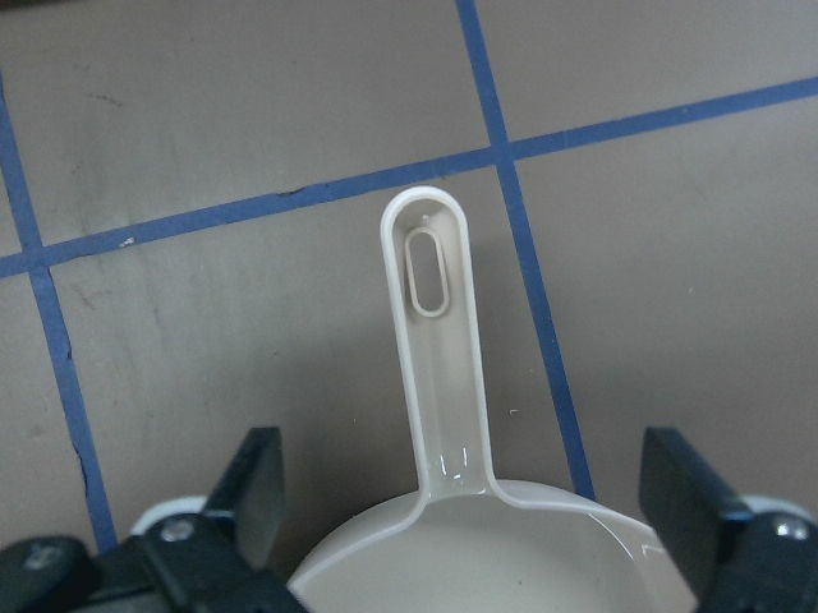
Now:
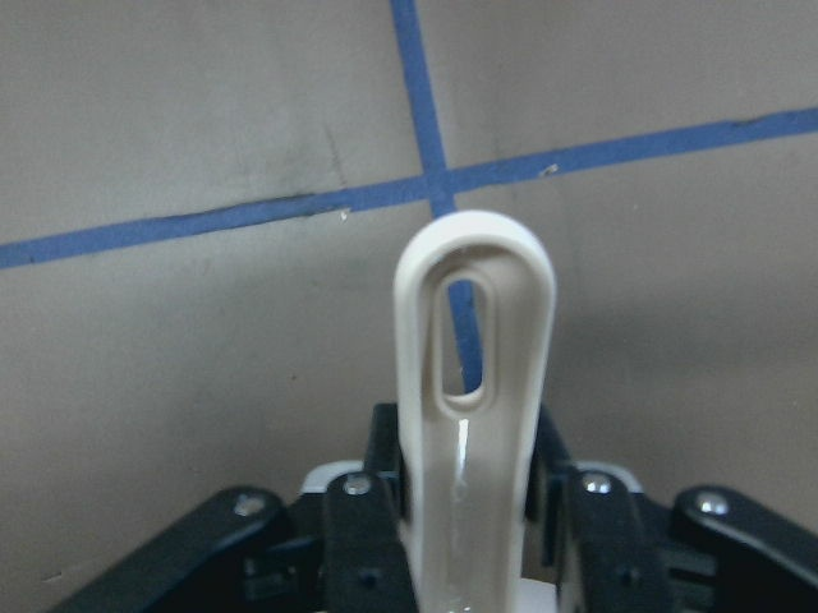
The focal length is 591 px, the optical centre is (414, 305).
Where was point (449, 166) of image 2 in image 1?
[44, 243]
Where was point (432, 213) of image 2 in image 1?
[31, 284]
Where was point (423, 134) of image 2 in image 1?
[20, 218]
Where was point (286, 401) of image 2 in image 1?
out of view
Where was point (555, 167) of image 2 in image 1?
[132, 240]
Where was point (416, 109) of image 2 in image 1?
[13, 198]
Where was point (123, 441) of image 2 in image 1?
out of view
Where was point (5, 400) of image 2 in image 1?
out of view
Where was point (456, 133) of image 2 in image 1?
[49, 216]
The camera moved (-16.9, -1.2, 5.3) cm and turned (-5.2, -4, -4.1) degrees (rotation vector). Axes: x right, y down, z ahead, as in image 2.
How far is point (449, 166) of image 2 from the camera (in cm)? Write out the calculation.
Match in image 1: (44, 243)
Lens distortion: small
Without the rotation = (44, 243) rotated by (5.2, 4, 4.1) degrees = (101, 167)
Parallax in x = 101 - 449 = -348 px
Pixels from centre = 101 - 414 = -313 px
Depth = (focal length · move right - pixels from centre · move ahead) / parallax = (591 · (-16.9) - (-313) · 5.3) / (-348) = (-9987.9 - (-1658.9)) / (-348) = -8329 / (-348) = 23.9 cm
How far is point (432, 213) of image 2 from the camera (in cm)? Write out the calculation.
Match in image 1: (31, 284)
Lens distortion: small
Without the rotation = (31, 284) rotated by (5.2, 4, 4.1) degrees = (88, 207)
Parallax in x = 88 - 432 = -344 px
Pixels from centre = 88 - 414 = -326 px
Depth = (focal length · move right - pixels from centre · move ahead) / parallax = (591 · (-16.9) - (-326) · 5.3) / (-344) = (-9987.9 - (-1727.8)) / (-344) = -8260.1 / (-344) = 24.0 cm
